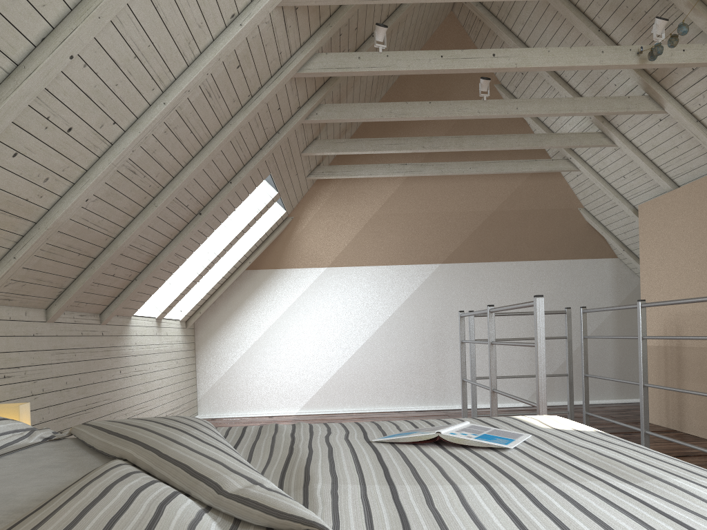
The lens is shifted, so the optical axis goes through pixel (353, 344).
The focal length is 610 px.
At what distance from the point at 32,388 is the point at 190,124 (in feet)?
4.12

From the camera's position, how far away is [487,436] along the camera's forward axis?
1.22 meters

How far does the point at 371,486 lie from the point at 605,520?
1.04 ft

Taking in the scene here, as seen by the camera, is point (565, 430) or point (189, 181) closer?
point (565, 430)

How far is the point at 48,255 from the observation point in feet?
7.51

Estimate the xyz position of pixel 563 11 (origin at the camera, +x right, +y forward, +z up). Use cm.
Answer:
(115, 332, 182)

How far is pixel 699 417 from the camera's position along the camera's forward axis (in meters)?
3.67

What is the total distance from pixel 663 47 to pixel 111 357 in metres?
3.08

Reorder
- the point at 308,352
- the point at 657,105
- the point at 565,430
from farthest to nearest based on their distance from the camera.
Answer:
the point at 308,352
the point at 657,105
the point at 565,430

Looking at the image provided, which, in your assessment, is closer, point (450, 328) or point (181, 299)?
point (181, 299)

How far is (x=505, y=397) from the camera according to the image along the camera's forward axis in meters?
5.41

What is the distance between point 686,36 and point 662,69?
29 cm

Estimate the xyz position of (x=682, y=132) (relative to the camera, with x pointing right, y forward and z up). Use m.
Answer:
(1.88, 3.48, 1.21)

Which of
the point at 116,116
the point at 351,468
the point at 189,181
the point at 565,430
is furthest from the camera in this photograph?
the point at 189,181

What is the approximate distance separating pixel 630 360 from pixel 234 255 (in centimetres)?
358

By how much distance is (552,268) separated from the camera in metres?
5.40

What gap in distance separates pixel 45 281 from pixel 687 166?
11.8ft

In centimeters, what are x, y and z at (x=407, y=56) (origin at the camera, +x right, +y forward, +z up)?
(24, 273, 129)

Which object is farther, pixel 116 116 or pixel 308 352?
pixel 308 352

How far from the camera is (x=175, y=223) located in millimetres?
3091

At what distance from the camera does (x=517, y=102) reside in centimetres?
335

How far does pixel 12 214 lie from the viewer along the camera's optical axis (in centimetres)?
190

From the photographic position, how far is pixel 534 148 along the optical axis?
3.98 meters
